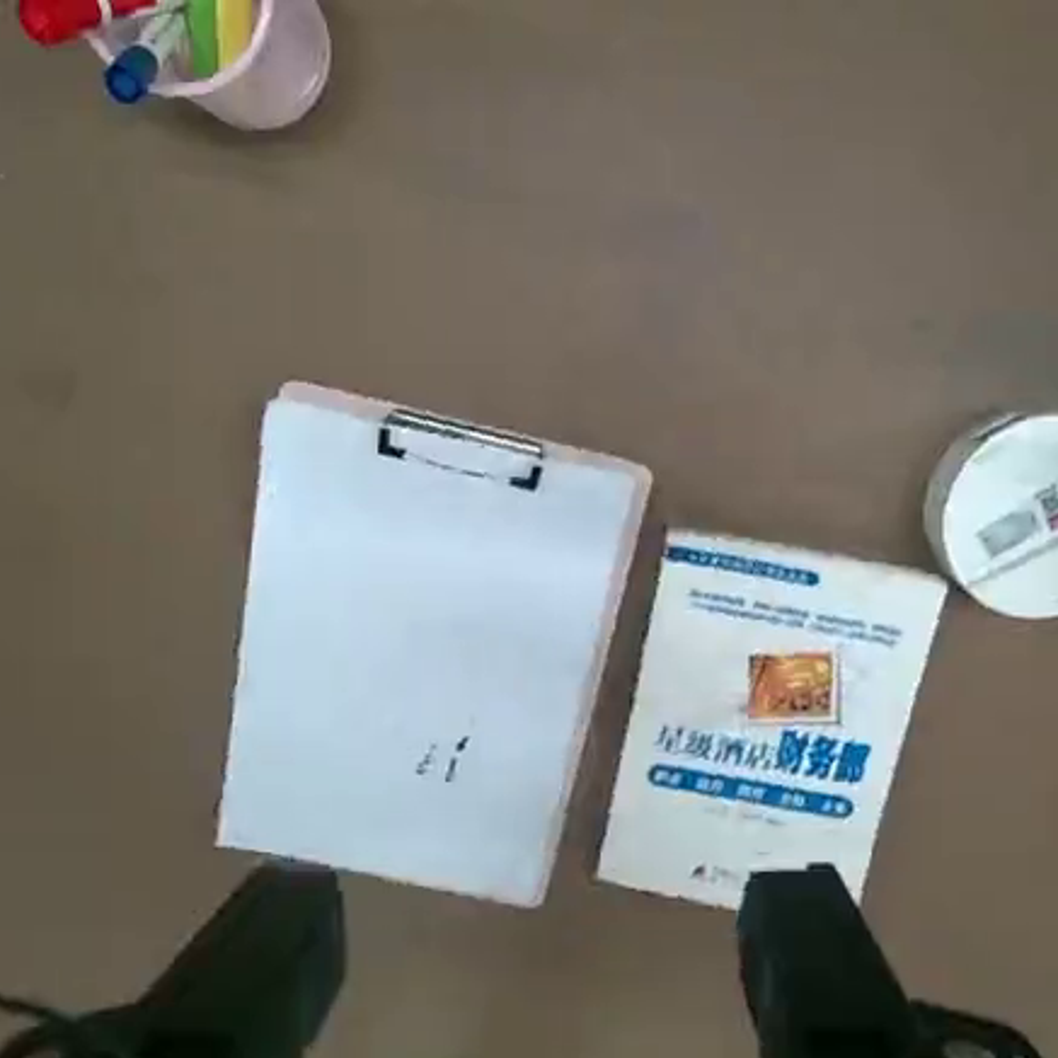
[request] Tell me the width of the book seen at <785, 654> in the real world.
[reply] About 0.168m, judging by the image.
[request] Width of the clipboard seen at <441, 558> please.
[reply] Close to 0.221m.
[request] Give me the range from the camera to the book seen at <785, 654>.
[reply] I'd say 0.569m.
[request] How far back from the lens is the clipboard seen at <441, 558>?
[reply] Looks like 0.562m.
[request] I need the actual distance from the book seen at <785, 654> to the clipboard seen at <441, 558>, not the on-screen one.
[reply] Roughly 0.215m in a straight line.
